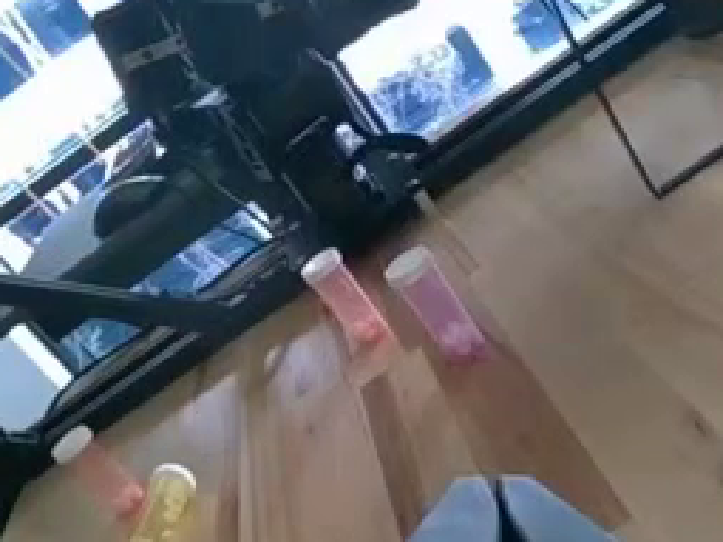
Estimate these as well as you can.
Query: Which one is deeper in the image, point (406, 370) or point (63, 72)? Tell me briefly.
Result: Point (63, 72).
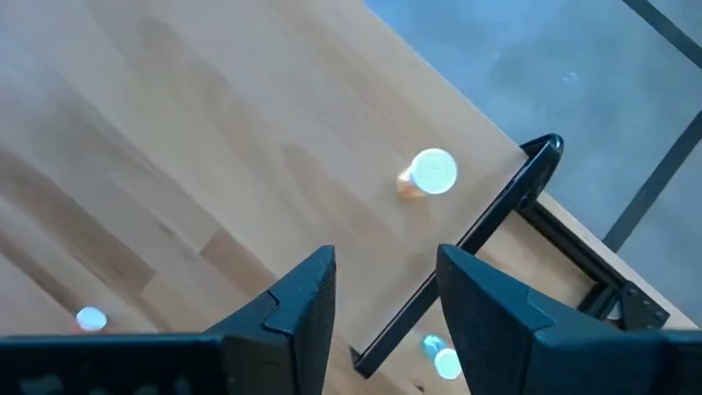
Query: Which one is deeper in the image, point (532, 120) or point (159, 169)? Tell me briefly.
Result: Point (532, 120).
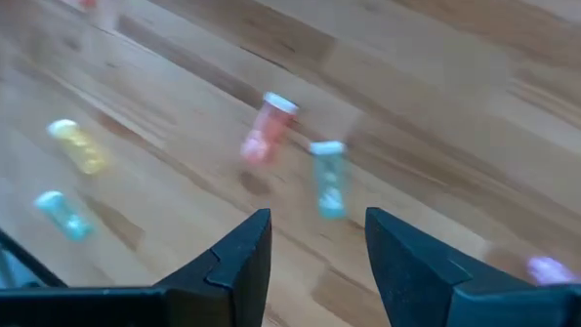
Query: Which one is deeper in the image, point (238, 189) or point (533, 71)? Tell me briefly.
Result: Point (238, 189).
